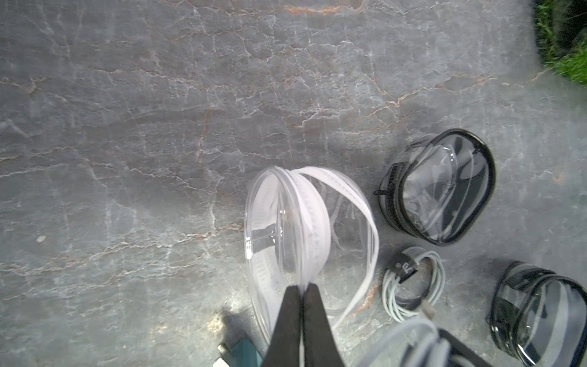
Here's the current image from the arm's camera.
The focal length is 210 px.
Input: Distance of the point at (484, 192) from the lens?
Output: Approximately 18.7cm
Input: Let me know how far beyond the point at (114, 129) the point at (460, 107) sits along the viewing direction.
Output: Approximately 8.8cm
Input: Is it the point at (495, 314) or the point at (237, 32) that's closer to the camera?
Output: The point at (237, 32)
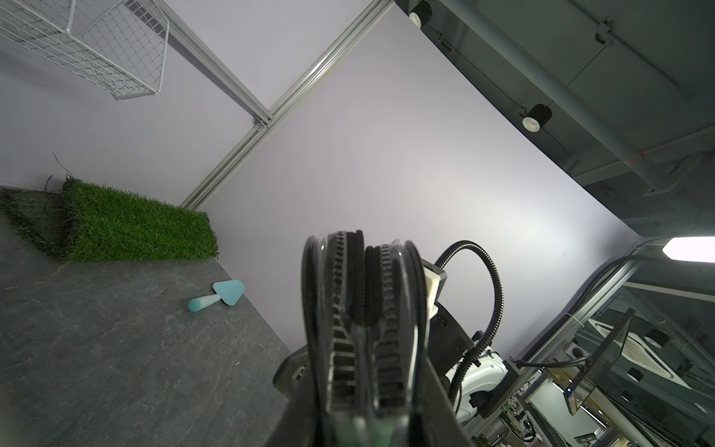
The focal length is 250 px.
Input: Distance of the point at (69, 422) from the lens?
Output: Approximately 29.3cm
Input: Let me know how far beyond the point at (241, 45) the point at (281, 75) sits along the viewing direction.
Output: Approximately 15.5cm
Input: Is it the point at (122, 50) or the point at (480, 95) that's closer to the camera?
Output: The point at (122, 50)
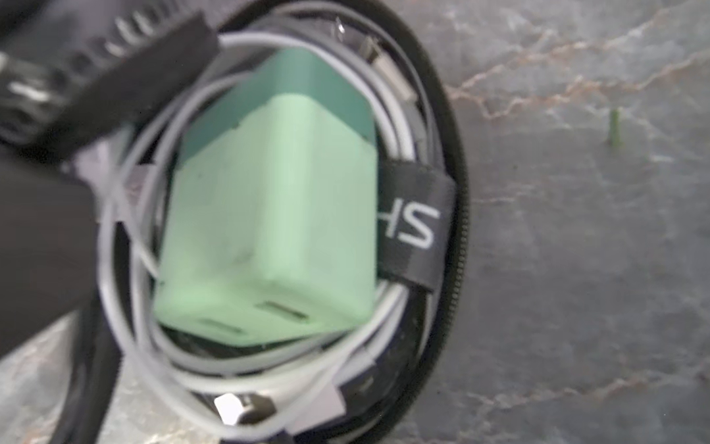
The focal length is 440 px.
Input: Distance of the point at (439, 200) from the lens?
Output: Approximately 10.4cm
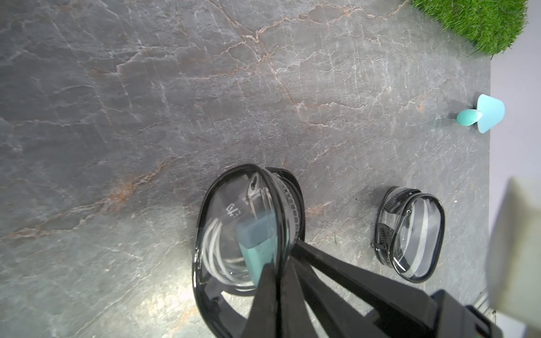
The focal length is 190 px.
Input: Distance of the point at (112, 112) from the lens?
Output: Approximately 12.2cm
